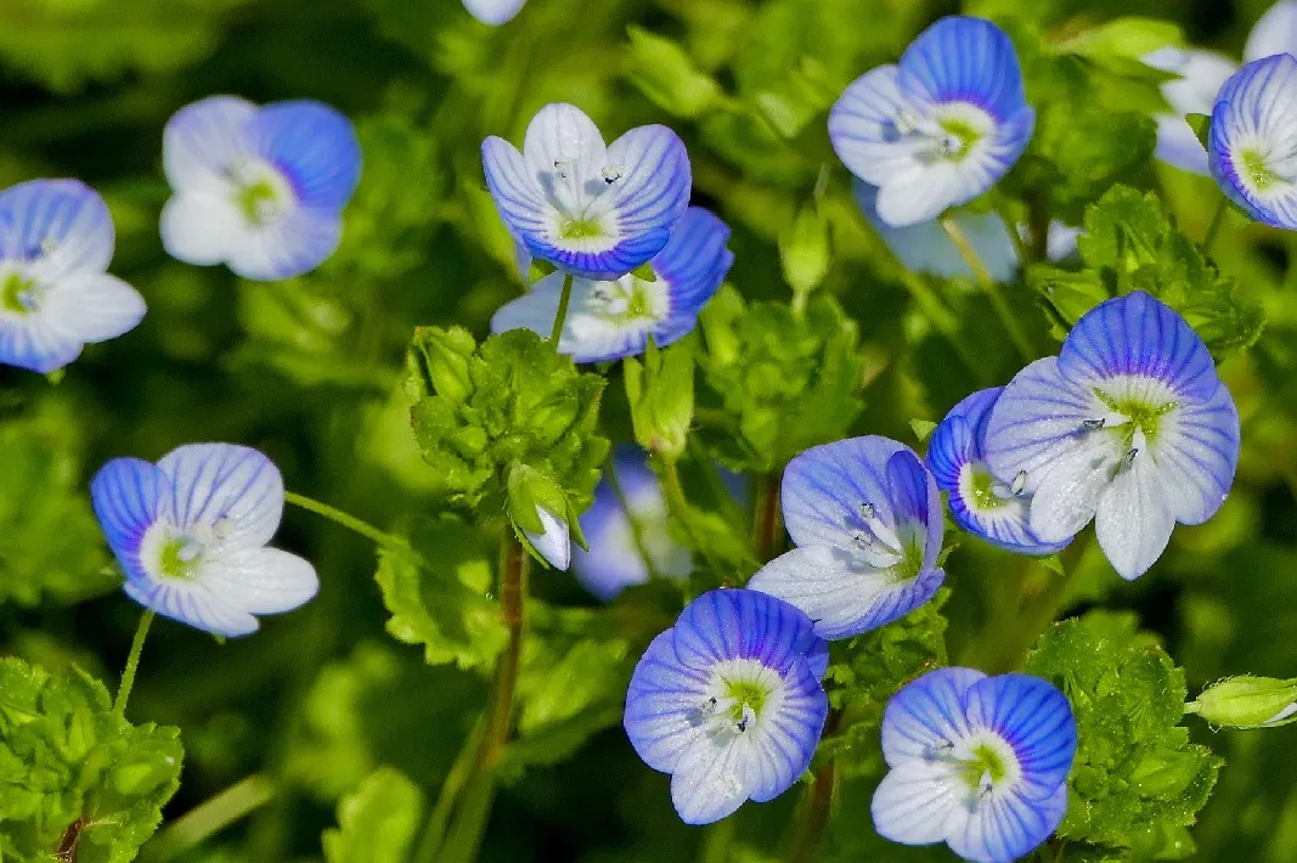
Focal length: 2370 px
**Question:** Looking at this photo, what's the depth of the flower petal located at [129, 506] (centimetres)?
**Answer:** 10.7

**Question:** From the camera, how far is the green stem located at [988, 287] (centimetres)?
**Answer:** 11.8

**Question:** How much distance separates the camera from the green foliage located at [1124, 735] (centimetres)?
**Answer:** 10.1

**Question:** From this vantage point, how far off is the spot at [316, 371] (centimetres)?
**Answer:** 13.0

**Question:** Quick one: depth of the rosette of leaves located at [778, 378] (centimetres)?
**Answer:** 11.4

